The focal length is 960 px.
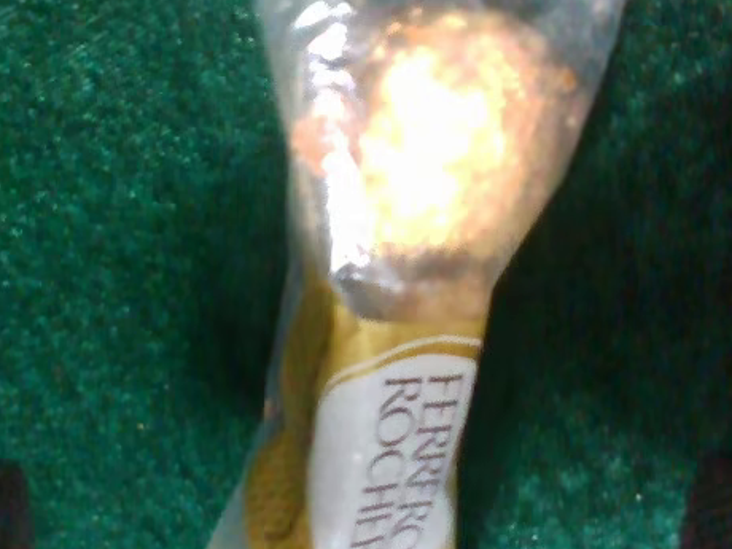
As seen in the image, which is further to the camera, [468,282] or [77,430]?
[77,430]

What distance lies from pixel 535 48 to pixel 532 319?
52 mm

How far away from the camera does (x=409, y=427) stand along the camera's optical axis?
12.2 cm

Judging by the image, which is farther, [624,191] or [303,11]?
[624,191]

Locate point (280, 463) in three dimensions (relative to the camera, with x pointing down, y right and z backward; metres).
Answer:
(0.027, -0.012, -0.135)

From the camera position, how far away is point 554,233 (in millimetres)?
157

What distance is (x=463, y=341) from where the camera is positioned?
0.403ft

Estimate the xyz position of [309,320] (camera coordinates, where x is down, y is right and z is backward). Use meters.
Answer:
(0.006, -0.007, -0.127)

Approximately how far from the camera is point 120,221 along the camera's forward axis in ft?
0.503

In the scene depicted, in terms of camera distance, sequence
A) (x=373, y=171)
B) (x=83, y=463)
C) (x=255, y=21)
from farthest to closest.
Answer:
(x=83, y=463), (x=255, y=21), (x=373, y=171)

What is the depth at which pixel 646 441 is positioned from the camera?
6.63 inches

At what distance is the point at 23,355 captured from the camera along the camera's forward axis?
0.525ft

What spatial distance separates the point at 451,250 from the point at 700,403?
0.225 ft

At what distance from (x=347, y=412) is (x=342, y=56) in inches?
1.72

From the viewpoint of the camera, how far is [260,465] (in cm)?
14.1

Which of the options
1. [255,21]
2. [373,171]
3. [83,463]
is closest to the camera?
[373,171]

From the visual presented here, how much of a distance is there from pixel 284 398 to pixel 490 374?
0.136 feet

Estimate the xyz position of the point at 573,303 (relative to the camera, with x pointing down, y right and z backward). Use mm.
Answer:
(5, 34, -160)

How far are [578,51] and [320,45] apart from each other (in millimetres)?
35

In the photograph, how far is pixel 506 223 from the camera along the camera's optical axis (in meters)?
0.125

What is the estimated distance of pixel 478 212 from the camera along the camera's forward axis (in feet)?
0.401

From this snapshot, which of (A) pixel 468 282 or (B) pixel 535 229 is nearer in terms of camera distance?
(A) pixel 468 282

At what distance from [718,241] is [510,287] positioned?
0.110 ft
